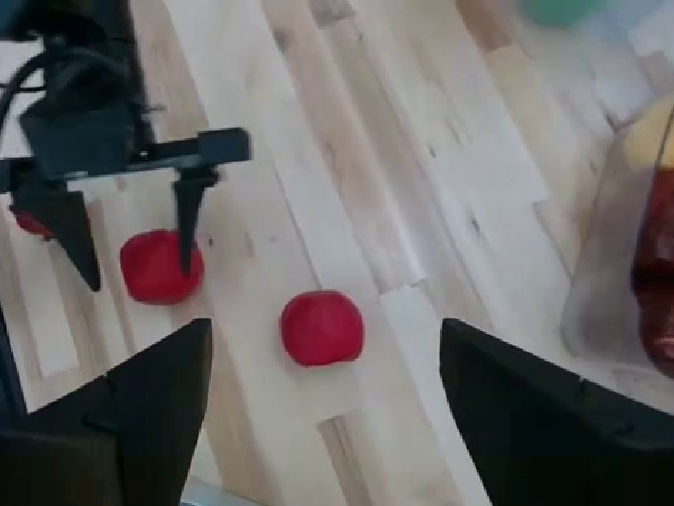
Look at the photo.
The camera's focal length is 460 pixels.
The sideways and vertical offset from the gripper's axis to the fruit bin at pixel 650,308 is 24.3 centimetres right and 8.8 centimetres down.
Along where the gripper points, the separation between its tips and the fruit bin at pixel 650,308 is 18.8 centimetres.
